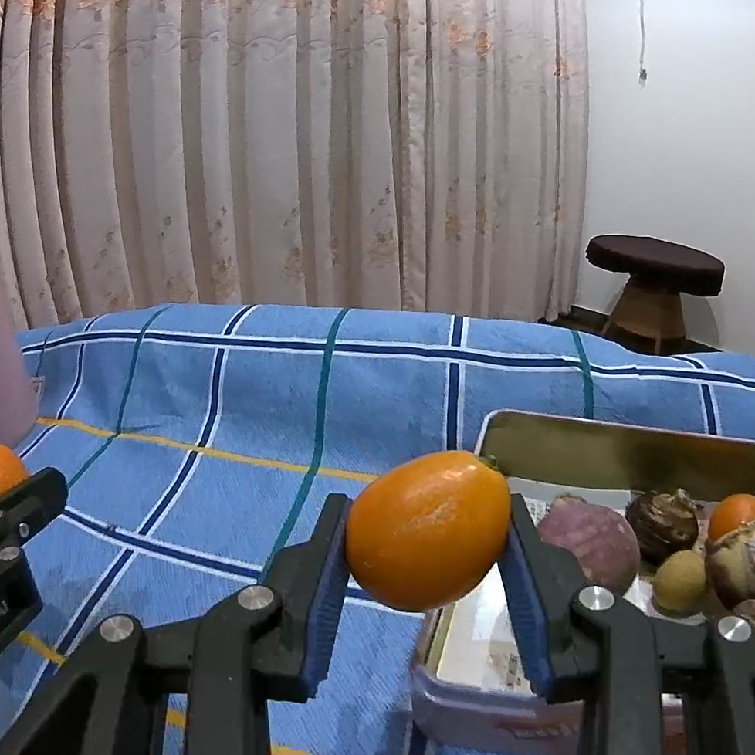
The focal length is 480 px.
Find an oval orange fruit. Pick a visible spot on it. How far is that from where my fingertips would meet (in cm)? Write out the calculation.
Where the fingertips would meet: pixel (424, 515), depth ≈ 12.9 cm
Oval orange fruit: pixel (425, 530), depth ≈ 9.1 cm
Forward = object depth - fingertip depth = 9.1 - 12.9 = -3.8 cm
Right of the fingertips ≈ 0.0 cm
Down from the fingertips ≈ -0.8 cm
Total distance = √(forward² + right² + down²) = √((-3.8)² + 0.0² + (-0.8)²) = 3.9 cm
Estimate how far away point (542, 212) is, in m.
1.960
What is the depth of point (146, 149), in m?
0.768
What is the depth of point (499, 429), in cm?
23.6
